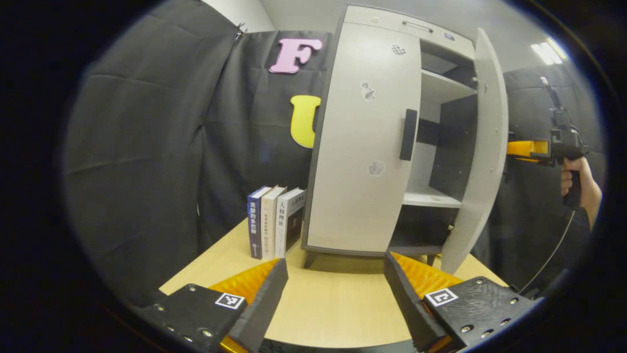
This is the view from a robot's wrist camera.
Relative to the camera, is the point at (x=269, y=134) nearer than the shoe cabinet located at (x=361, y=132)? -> Nope
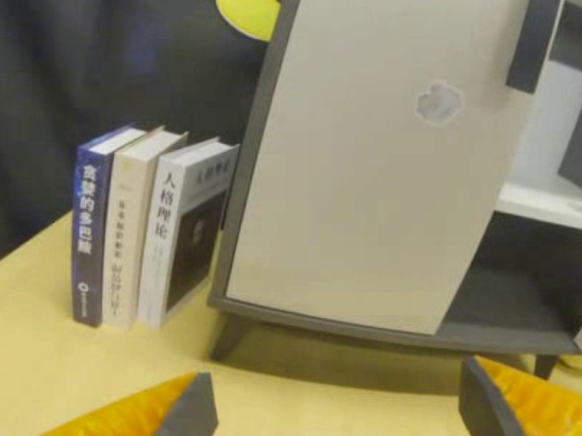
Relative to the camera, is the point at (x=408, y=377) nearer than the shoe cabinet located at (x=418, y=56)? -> Nope
